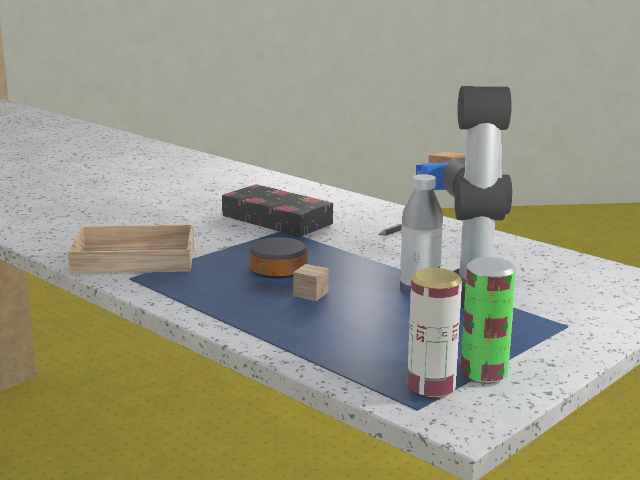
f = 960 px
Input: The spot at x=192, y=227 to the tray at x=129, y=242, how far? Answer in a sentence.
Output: Going straight from the spot at x=192, y=227 to the tray at x=129, y=242 covers 10 cm.
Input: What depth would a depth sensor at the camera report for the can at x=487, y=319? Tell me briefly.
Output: The depth of the can at x=487, y=319 is 104 cm.
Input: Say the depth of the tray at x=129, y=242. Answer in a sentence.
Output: The camera sees the tray at x=129, y=242 at a depth of 149 cm.
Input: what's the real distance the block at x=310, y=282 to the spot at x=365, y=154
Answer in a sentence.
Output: Measured point to point, the block at x=310, y=282 and the spot at x=365, y=154 are 312 cm apart.
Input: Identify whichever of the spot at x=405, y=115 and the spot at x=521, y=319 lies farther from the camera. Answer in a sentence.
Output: Of the spot at x=405, y=115 and the spot at x=521, y=319, the one farther from the camera is the spot at x=405, y=115.
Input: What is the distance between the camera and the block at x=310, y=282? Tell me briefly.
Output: The block at x=310, y=282 sits 128 cm from the camera.
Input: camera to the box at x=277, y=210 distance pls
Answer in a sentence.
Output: The distance from the camera to the box at x=277, y=210 is 155 cm.
